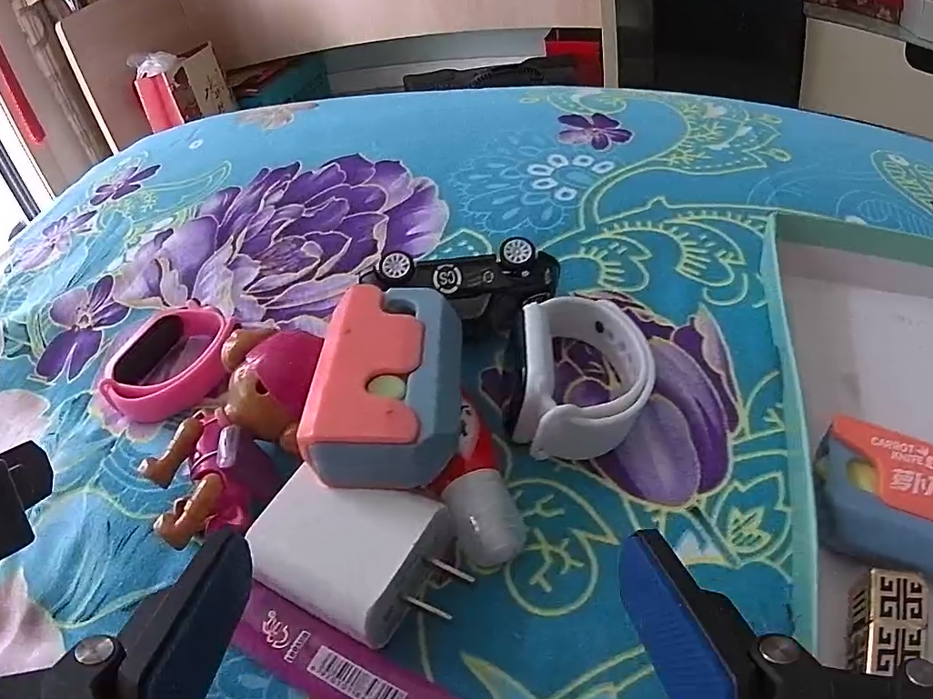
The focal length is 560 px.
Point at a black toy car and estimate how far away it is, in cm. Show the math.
Pixel: (486, 291)
Edge pixels: (458, 257), (467, 337)
Apparent size = √((467 - 458)² + (337 - 257)²) = 81 px
Real size ≈ 2.9 cm
Distance from the camera = focal length × real size / apparent size = 560 × 2.9 / 81 = 20.0 cm
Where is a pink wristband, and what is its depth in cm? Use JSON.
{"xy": [194, 332], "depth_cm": 24.1}
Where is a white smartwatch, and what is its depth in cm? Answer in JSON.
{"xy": [557, 430], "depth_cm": 15.4}
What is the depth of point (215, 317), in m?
0.229
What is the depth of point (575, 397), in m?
0.187
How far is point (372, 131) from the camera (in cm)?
34.3
